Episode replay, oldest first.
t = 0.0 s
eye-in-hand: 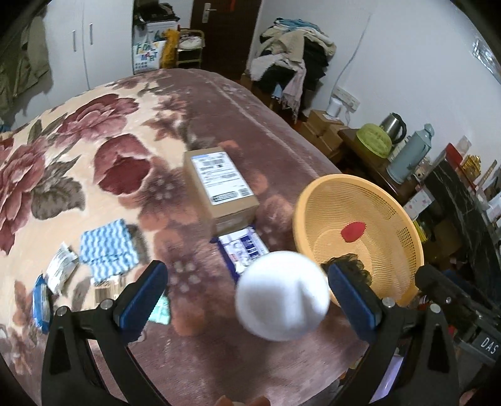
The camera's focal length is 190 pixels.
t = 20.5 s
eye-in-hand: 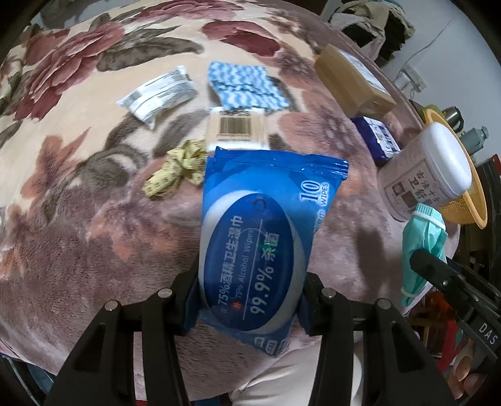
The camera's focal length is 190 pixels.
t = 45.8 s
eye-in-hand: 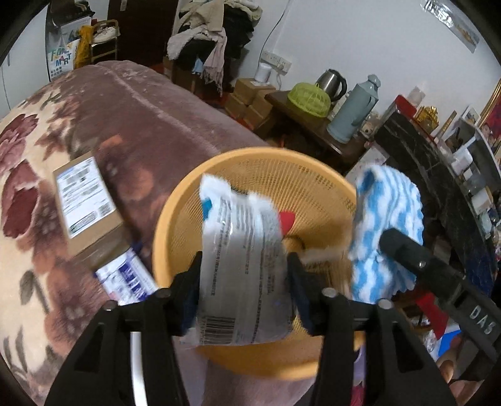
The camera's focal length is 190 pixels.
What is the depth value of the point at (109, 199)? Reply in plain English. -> 0.207 m.
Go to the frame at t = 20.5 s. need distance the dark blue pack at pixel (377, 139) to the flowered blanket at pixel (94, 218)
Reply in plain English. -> I get 0.429 m.
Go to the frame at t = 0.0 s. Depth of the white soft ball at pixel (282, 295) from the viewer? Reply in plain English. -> Maybe 0.175 m.
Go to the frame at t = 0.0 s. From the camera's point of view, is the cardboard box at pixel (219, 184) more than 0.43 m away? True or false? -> False.
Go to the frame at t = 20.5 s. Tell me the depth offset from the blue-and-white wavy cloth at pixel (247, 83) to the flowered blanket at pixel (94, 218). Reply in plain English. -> Around -0.047 m, I think.
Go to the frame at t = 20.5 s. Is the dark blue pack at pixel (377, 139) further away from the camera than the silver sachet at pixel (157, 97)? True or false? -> True.
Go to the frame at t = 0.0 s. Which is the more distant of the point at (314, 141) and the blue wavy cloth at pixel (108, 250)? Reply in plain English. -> The point at (314, 141) is deeper.
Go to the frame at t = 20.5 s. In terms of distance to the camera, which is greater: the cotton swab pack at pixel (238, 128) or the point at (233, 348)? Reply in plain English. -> The cotton swab pack at pixel (238, 128), it's more distant.
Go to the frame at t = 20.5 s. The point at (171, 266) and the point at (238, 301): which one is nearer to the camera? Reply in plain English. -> That would be the point at (238, 301).
